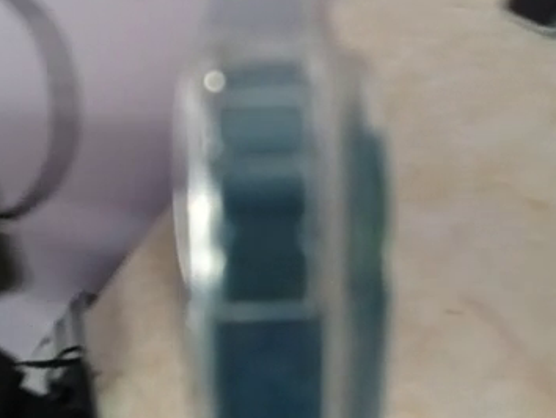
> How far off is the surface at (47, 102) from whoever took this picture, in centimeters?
76.0 cm
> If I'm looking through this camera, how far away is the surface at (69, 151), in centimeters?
78.6 cm
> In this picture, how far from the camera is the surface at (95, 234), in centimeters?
82.9 cm
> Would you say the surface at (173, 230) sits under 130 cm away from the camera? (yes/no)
yes
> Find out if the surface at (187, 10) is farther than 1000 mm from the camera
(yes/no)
no
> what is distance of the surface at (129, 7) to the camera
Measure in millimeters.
746 mm
